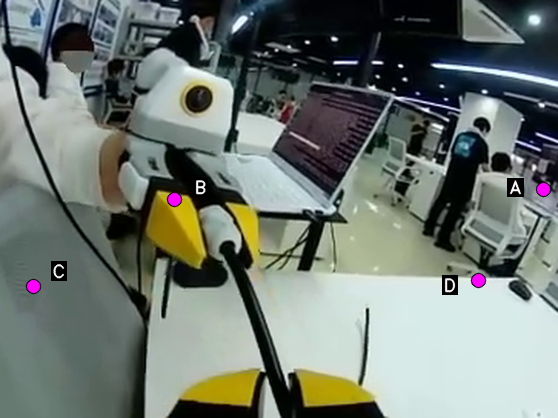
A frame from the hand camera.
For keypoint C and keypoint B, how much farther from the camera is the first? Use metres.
0.04 metres
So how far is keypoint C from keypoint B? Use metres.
0.17 metres
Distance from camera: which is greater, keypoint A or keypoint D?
keypoint A
